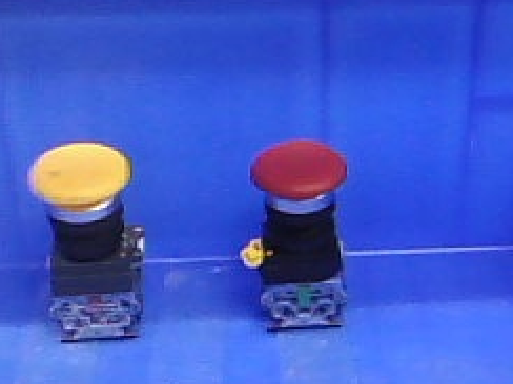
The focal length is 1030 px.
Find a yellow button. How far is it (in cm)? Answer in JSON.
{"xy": [76, 175], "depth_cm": 38.5}
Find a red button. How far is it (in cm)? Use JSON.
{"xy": [301, 168], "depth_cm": 39.6}
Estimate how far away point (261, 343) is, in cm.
41.7
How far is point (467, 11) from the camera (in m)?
0.410
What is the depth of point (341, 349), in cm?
41.2
